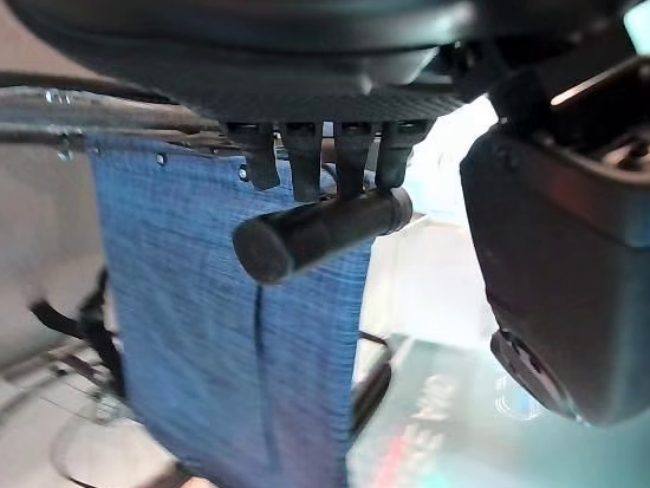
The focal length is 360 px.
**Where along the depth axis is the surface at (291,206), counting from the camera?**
31.6 cm.

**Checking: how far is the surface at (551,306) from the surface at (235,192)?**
32.1 cm.

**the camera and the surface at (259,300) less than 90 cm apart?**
Yes.

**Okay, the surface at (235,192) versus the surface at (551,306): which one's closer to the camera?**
The surface at (551,306).

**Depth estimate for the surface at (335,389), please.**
33.3 cm.

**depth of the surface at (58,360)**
81.8 cm.

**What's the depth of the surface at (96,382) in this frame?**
78.2 cm.

